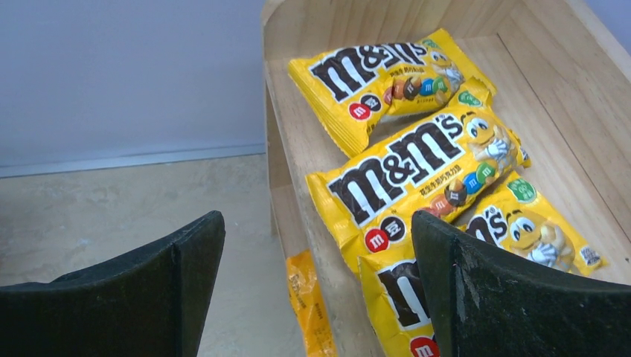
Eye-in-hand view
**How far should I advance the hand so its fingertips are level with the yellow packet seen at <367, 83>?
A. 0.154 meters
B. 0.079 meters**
B.

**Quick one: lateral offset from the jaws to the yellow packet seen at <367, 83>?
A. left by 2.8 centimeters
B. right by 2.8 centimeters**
B.

